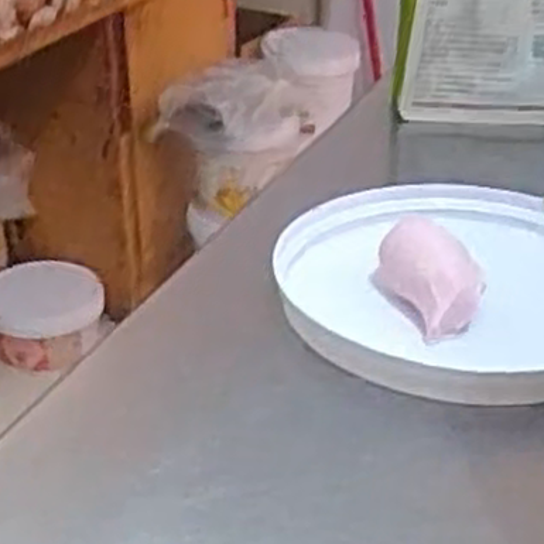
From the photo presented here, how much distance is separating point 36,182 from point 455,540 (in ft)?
5.007

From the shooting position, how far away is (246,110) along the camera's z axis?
72.67 inches

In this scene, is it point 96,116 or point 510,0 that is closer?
point 510,0

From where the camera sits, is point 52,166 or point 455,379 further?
point 52,166

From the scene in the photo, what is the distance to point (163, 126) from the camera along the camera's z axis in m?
1.862

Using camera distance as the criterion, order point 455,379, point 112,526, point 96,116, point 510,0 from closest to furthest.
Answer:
point 112,526
point 455,379
point 510,0
point 96,116

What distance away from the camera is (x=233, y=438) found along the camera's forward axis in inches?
19.71

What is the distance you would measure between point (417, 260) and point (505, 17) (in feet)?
1.107

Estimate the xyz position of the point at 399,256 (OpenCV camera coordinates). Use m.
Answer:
(0.068, -0.008, 0.577)

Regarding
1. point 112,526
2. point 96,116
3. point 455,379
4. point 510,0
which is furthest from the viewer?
point 96,116

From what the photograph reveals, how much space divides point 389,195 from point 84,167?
1.237 m

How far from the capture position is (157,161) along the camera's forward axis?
1.911 meters

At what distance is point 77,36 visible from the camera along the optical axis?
5.472 ft

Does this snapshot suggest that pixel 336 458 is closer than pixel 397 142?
Yes

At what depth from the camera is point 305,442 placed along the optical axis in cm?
49.5

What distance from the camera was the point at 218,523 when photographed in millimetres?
445

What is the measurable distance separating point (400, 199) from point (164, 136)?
124.8 centimetres

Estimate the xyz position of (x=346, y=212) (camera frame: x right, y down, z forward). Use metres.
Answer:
(0.046, -0.037, 0.664)

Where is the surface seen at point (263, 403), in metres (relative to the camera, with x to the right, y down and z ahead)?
(-0.004, 0.064, 0.525)

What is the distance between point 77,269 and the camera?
191.0 centimetres

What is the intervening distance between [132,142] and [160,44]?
0.180 meters

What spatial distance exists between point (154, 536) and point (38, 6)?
1178 mm

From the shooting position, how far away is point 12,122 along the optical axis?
5.894 ft
